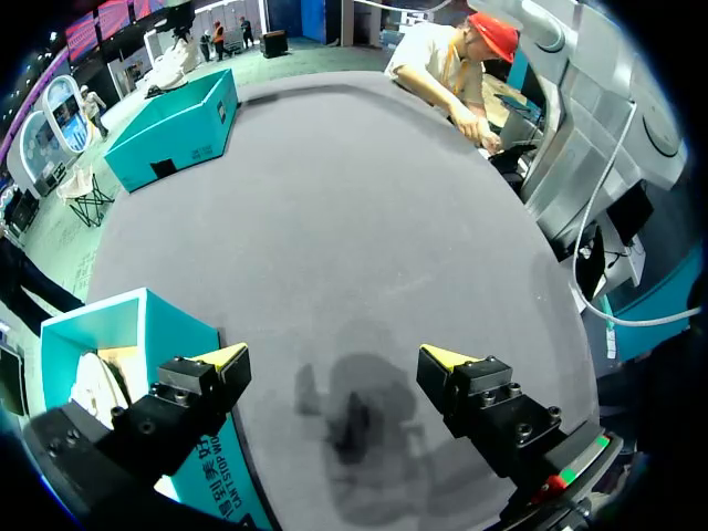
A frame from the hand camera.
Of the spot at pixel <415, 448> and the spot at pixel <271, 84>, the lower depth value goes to the spot at pixel <415, 448>.
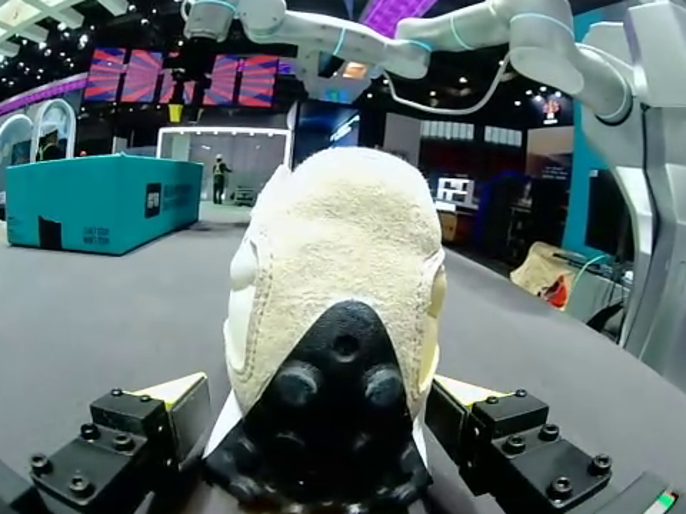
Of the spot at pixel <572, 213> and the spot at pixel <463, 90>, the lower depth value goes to the spot at pixel <572, 213>.
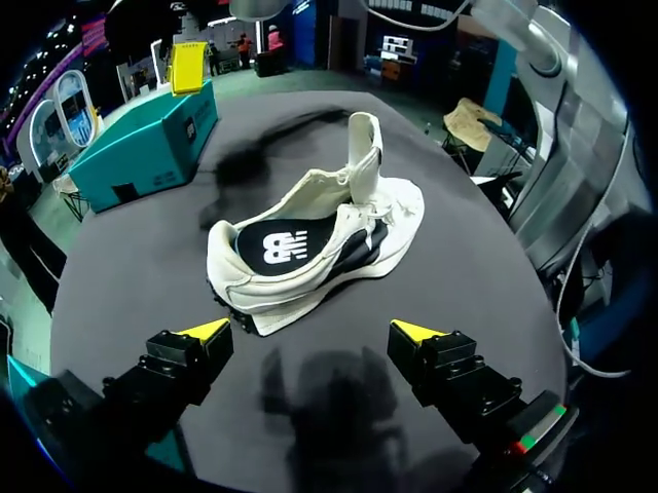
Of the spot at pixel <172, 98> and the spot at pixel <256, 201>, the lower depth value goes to the spot at pixel <256, 201>.
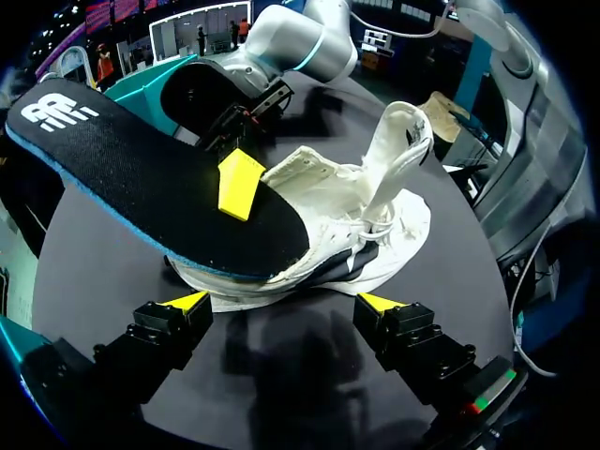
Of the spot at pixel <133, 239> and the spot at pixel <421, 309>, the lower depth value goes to the spot at pixel <421, 309>.
